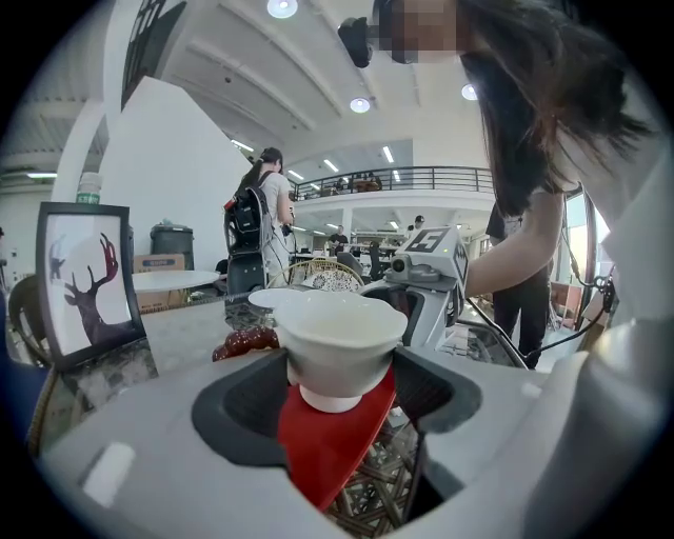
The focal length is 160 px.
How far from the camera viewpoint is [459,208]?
3426 mm

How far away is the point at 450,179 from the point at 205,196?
17.968 feet

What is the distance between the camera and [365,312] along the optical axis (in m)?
0.100

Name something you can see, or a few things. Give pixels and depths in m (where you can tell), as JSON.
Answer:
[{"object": "tray", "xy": [326, 447]}, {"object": "cup", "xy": [339, 342], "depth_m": 0.073}]

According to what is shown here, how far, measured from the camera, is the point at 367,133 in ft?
13.189

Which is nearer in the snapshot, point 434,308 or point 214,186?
point 434,308

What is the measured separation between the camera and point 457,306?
0.165 m

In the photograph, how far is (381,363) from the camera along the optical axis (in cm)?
8.2

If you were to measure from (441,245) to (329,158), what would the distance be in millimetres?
6200

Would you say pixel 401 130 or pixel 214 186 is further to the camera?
pixel 401 130

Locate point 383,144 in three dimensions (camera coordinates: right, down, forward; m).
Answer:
(1.411, -3.959, 4.088)

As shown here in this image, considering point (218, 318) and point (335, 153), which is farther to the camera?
point (335, 153)

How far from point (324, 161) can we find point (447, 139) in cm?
400.6

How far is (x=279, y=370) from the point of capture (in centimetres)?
7.5

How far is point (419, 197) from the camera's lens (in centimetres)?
381.7

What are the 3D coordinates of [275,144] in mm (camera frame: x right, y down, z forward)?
(-2477, -4984, 5024)

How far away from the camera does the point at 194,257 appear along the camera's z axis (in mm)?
2019

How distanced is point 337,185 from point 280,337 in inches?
225.49
